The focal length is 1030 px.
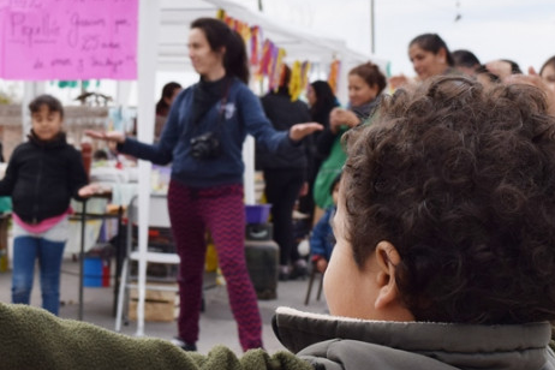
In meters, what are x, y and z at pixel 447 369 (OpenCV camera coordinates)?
(0.19, 0.21, 1.17)

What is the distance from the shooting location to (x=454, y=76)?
4.34ft

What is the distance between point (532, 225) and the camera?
3.89ft

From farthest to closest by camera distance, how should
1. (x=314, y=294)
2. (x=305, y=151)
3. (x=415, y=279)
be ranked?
(x=305, y=151), (x=314, y=294), (x=415, y=279)

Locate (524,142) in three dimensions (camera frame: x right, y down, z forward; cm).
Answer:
(29, -5, 120)

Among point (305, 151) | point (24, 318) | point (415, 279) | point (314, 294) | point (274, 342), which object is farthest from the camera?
point (305, 151)

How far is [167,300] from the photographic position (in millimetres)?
7579

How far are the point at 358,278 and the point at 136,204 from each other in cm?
633

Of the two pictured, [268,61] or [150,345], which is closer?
[150,345]

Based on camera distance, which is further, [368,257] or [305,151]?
[305,151]

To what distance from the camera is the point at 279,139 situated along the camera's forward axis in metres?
5.62

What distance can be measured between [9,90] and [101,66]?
23.7 meters

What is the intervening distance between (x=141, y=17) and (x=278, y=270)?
3010 mm

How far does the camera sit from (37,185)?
666cm

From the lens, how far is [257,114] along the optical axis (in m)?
5.92

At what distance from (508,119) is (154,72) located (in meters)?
5.47

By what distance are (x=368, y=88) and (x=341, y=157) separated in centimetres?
68

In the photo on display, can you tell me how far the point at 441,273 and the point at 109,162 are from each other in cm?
928

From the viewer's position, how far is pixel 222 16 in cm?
862

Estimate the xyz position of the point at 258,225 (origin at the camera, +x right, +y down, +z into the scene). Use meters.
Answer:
(-0.16, 0.34, 8.76)

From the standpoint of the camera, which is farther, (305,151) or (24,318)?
(305,151)

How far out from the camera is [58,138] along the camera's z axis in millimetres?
6875

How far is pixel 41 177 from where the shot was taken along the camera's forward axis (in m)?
6.73
